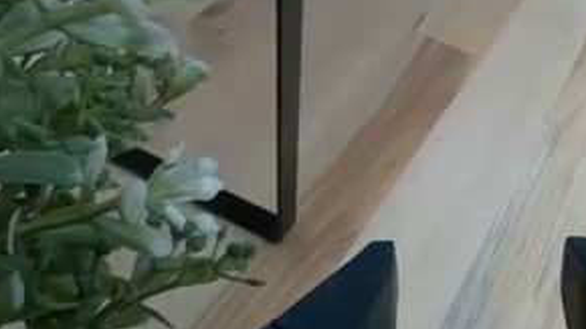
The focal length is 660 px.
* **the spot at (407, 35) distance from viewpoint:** 33.6 centimetres
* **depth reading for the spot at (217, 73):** 31.2 centimetres
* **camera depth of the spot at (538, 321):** 23.0 centimetres
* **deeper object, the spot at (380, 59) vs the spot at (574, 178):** The spot at (380, 59)
